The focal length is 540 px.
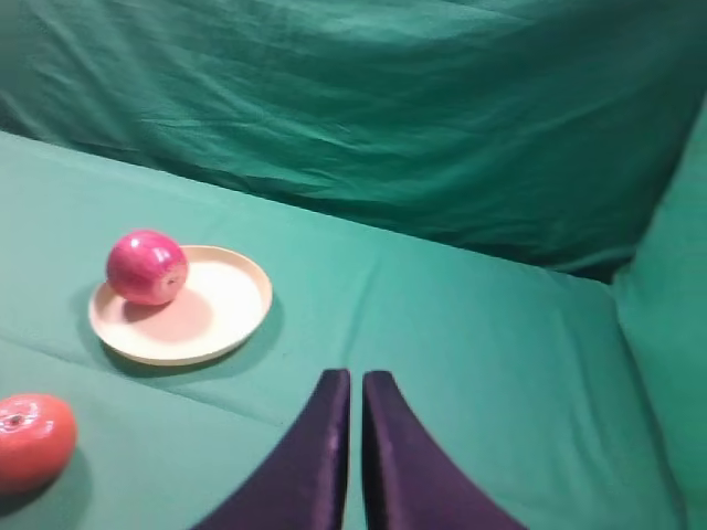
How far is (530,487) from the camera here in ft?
1.583

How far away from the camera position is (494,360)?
0.599 meters

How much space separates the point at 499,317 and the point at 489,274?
0.084 metres

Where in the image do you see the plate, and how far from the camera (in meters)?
(221, 319), 0.597 meters

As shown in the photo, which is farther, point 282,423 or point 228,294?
point 228,294

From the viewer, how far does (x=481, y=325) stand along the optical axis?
642mm

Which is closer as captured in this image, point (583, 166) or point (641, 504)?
point (641, 504)

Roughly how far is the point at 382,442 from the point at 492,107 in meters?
0.662

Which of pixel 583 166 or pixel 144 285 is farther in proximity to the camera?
pixel 583 166

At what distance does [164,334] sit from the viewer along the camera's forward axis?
572 millimetres

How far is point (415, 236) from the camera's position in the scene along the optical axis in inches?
32.27

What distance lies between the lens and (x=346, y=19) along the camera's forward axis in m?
0.683

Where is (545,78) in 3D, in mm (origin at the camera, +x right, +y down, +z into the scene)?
(221, -218, 654)

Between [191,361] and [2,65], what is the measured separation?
665 millimetres

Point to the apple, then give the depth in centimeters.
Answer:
(147, 266), 56.0 centimeters

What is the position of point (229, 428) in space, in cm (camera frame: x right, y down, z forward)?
(-11.4, 14.7, 49.3)

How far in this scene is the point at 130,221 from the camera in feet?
2.409

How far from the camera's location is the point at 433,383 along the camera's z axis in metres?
0.563

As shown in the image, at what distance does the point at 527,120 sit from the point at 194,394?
1.638 feet
